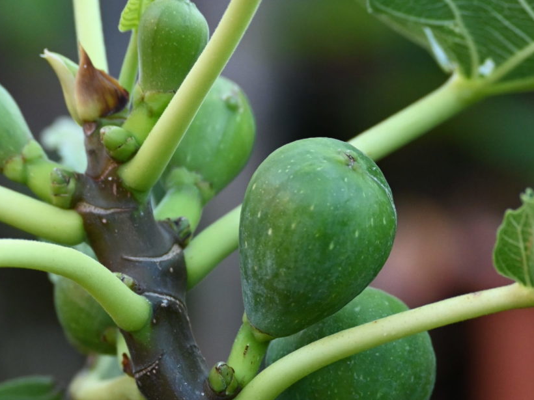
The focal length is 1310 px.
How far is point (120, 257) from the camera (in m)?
0.29
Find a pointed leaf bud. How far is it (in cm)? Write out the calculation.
Position in the image: (96, 92)
Endpoints: (79, 47), (107, 114)
Apparent size = sqrt((107 - 79)^2 + (114 - 47)^2) = 73 px
Physical size ≈ 1.6 cm
Depth = focal length * physical size / apparent size = 1310 * 1.6 / 73 = 28.7 cm
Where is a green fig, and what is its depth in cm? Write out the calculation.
Position in the image: (311, 233)
Endpoints: (271, 335), (347, 143)
Apparent size = sqrt((347 - 271)^2 + (335 - 143)^2) = 206 px
Physical size ≈ 4.2 cm
Depth = focal length * physical size / apparent size = 1310 * 4.2 / 206 = 26.7 cm
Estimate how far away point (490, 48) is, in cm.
35.2
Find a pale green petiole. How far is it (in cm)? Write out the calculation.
Position in the image: (370, 146)
Endpoints: (189, 274), (478, 82)
Apparent size = sqrt((478 - 189)^2 + (274 - 82)^2) = 347 px
Physical size ≈ 8.7 cm
Depth = focal length * physical size / apparent size = 1310 * 8.7 / 347 = 32.8 cm
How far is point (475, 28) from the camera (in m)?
0.35
